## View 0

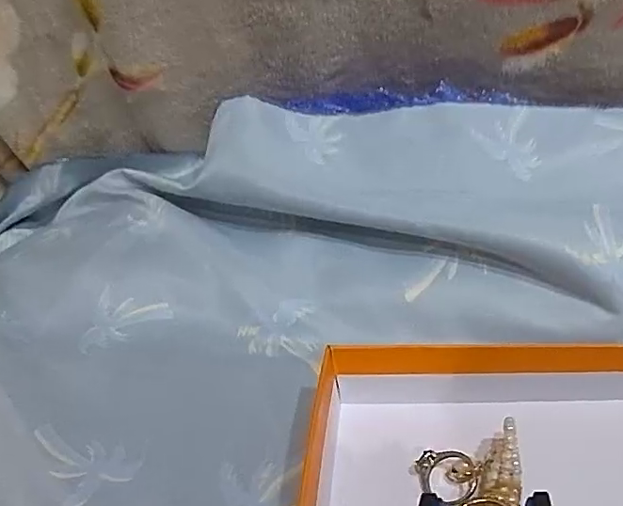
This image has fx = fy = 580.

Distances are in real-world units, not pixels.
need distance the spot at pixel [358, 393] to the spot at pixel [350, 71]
~21.3 cm
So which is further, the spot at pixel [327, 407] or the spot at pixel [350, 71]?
The spot at pixel [350, 71]
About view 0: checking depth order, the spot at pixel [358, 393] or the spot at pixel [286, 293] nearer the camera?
The spot at pixel [358, 393]
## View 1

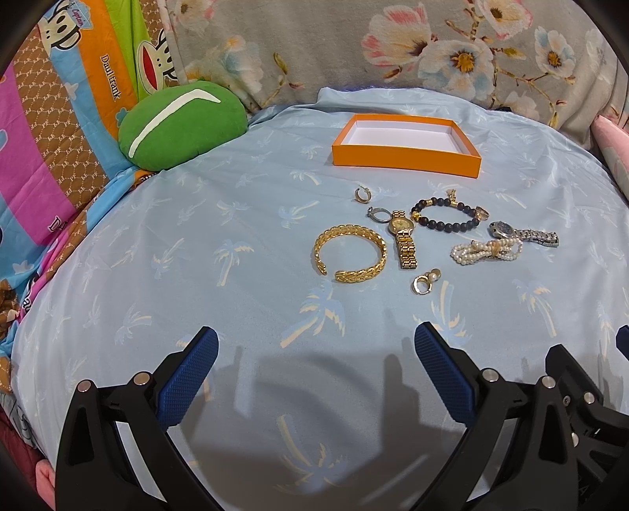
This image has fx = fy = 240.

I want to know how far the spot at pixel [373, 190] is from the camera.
~26.2 cm
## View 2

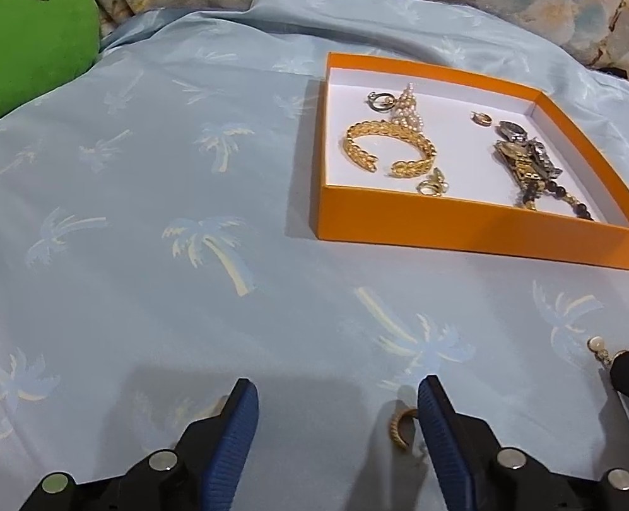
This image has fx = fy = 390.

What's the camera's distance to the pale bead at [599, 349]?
~14.4 cm
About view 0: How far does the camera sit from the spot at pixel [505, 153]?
~29.9 cm
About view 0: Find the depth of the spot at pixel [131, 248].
~32.6 cm
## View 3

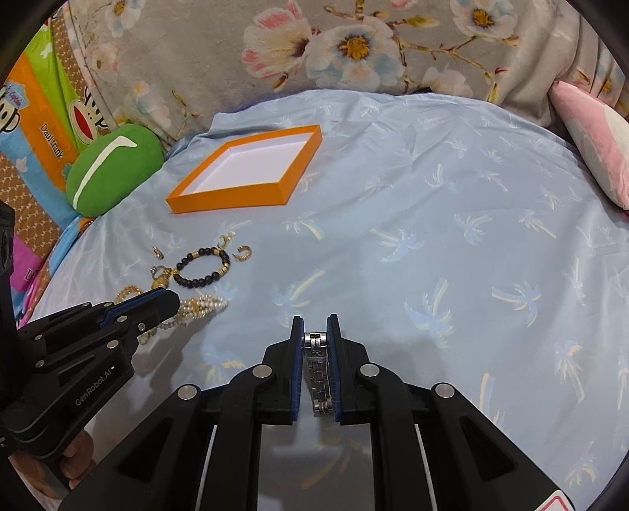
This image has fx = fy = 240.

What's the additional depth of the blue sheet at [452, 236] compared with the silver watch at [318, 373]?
~7.7 cm
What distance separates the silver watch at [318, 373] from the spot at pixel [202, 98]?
~69.1 cm
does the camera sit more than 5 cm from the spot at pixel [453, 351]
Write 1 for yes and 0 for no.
1
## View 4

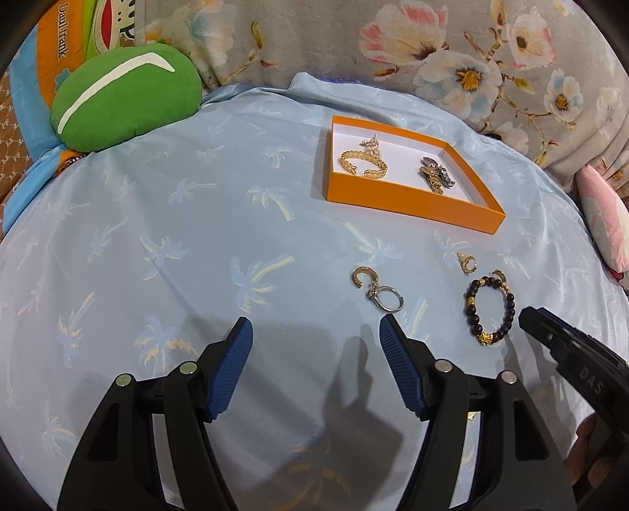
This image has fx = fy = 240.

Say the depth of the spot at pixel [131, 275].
~13.8 cm
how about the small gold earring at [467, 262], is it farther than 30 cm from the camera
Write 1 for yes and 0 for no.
0
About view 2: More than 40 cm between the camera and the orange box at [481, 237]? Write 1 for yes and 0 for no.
0
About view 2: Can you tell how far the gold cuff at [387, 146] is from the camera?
~25.1 cm
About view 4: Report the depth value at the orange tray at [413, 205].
~21.5 cm
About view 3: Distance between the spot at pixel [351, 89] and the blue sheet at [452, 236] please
~46.8 cm
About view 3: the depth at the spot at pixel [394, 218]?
~22.7 cm
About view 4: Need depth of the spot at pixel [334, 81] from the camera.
~42.8 cm
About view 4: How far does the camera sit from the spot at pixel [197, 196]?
~20.7 cm
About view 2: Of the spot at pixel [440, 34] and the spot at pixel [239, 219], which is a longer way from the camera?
The spot at pixel [440, 34]
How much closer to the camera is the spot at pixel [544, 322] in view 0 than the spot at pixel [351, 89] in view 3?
20.9 cm
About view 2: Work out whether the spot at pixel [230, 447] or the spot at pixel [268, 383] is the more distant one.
The spot at pixel [268, 383]
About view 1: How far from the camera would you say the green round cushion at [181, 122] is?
~46.0 cm
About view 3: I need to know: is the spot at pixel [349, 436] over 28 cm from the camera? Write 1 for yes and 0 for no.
0
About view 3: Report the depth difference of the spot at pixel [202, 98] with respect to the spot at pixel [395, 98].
~6.6 cm
